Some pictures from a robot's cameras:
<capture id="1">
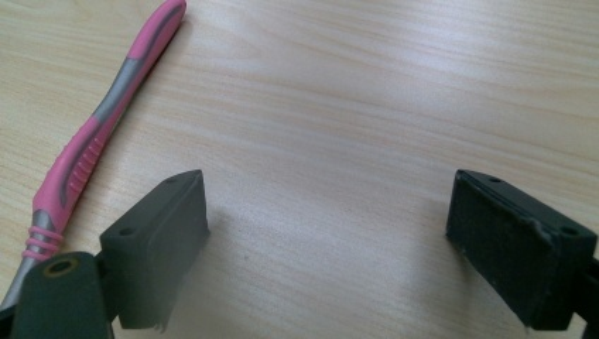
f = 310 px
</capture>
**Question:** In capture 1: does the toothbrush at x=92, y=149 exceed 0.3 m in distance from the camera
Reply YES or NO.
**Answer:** NO.

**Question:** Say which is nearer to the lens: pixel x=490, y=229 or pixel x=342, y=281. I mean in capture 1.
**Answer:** Pixel x=490, y=229.

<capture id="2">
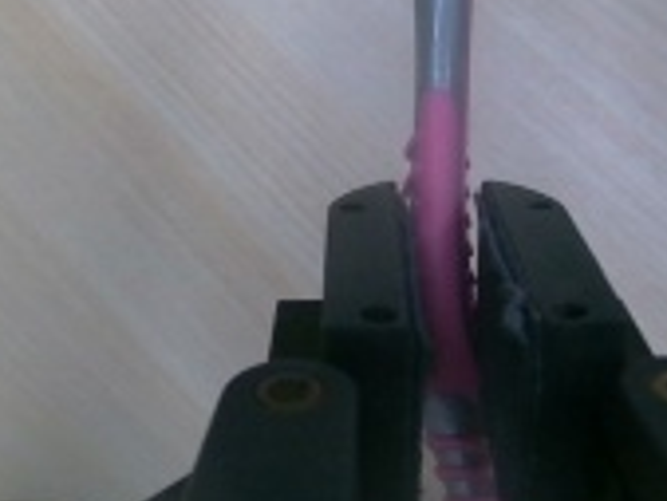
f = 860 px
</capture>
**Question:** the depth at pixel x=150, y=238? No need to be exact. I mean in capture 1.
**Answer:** Around 0.06 m.

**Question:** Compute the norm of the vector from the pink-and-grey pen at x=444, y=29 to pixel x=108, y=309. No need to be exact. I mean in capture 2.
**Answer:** Around 0.10 m.

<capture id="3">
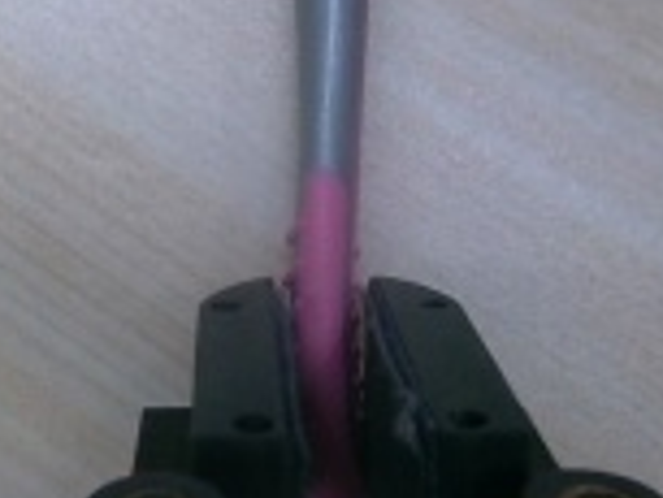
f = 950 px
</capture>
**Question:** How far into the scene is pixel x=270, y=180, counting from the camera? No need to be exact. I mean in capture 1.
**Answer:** Around 0.11 m.

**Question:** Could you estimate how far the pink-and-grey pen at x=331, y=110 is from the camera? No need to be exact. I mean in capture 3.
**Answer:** Around 0.11 m.

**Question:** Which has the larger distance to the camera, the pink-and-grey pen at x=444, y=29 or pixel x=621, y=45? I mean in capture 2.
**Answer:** Pixel x=621, y=45.

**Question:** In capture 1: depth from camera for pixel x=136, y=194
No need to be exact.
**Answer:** Around 0.11 m.

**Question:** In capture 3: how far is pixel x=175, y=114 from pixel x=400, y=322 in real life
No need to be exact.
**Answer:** Around 0.04 m.

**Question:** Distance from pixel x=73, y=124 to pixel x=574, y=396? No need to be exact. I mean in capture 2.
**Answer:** Around 0.13 m.

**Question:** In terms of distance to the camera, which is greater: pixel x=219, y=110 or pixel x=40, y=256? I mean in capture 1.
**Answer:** Pixel x=219, y=110.

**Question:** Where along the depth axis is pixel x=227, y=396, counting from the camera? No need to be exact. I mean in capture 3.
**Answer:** Around 0.08 m.

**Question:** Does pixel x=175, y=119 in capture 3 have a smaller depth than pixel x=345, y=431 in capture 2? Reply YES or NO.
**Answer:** NO.

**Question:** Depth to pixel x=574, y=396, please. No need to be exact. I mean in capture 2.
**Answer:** Around 0.08 m.

